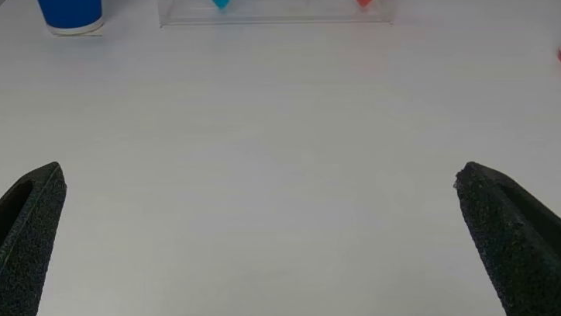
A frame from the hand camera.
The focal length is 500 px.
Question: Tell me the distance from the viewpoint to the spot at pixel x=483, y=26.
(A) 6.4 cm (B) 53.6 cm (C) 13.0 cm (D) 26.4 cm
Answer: B

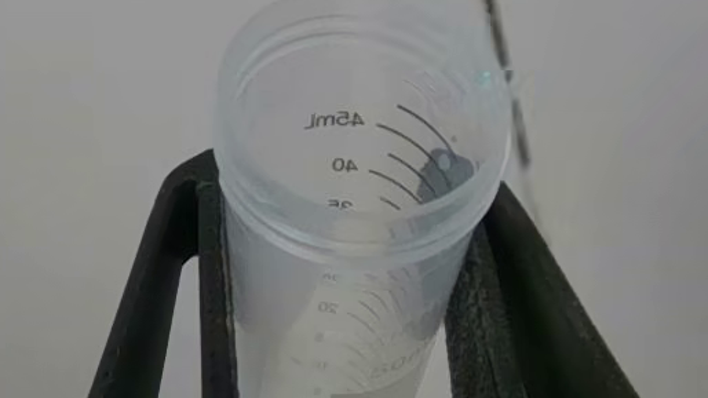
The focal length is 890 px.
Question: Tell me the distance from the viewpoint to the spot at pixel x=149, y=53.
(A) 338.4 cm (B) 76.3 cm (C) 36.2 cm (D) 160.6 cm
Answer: C

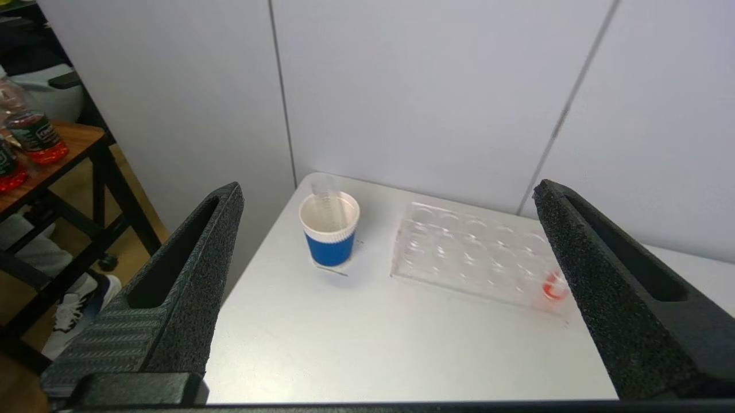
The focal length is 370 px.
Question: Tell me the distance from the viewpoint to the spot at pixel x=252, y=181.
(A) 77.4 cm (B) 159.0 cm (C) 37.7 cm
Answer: A

